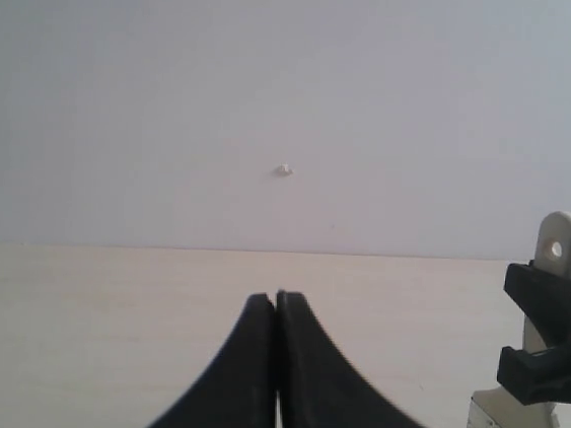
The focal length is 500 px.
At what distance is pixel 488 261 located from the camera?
0.79m

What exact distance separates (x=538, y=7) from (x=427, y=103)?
171mm

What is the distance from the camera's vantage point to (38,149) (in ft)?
2.00

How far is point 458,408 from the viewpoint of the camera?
1.522 feet

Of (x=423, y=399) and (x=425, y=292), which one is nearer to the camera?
(x=423, y=399)

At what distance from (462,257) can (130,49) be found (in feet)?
1.81

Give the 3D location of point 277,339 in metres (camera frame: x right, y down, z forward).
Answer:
(-0.002, 0.024, 0.097)

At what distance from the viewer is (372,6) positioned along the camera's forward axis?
1.948 ft

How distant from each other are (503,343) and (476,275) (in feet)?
0.57

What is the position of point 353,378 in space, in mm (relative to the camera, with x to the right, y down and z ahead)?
(11, 26, 80)

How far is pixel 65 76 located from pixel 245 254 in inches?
12.86

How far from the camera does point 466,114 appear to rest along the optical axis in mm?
671

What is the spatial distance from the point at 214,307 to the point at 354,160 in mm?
272

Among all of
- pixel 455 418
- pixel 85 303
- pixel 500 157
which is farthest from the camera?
pixel 500 157

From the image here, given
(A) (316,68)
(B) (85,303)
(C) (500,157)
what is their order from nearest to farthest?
(B) (85,303)
(A) (316,68)
(C) (500,157)

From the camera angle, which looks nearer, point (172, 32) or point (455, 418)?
point (455, 418)

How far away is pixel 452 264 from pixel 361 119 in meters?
0.27

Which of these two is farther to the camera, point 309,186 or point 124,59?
point 309,186

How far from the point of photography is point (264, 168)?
0.66 m

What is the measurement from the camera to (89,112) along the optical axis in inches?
23.62

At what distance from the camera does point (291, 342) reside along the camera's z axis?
0.09 m

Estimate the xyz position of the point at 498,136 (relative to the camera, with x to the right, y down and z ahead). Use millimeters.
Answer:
(290, -106, 693)

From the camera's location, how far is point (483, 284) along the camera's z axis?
0.71m
